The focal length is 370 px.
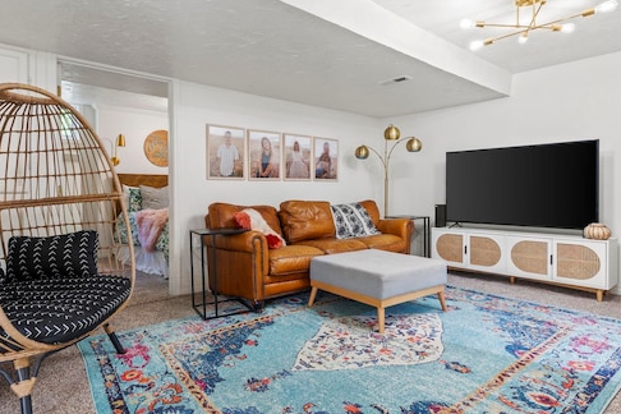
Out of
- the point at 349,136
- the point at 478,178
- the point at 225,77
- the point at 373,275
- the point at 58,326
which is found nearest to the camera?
the point at 58,326

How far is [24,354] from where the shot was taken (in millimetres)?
1633

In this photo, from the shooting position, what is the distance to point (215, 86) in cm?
394

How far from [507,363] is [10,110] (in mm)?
3656

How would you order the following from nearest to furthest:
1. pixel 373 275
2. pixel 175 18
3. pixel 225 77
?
1. pixel 175 18
2. pixel 373 275
3. pixel 225 77

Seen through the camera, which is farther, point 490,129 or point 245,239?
point 490,129

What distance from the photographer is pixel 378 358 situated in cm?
235

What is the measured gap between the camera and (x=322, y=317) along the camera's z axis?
10.1 feet

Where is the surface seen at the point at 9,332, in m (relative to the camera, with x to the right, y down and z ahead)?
(-1.25, 0.52, 1.53)

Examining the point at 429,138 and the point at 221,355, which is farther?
the point at 429,138

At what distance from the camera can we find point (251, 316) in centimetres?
312

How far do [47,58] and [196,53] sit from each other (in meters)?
1.23

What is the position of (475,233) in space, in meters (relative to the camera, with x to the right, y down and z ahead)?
(1.89, 0.29, 4.42)

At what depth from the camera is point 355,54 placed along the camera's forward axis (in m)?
2.99

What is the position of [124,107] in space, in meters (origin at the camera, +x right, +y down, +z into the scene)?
(-3.06, -1.63, 5.89)

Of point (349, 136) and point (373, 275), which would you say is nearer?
point (373, 275)

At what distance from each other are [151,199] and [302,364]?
3.96 metres

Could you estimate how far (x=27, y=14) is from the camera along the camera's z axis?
2229mm

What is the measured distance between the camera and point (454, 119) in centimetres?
502

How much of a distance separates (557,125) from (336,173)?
103 inches

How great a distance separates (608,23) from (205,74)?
11.5ft

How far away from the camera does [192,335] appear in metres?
2.70

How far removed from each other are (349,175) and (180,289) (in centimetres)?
286
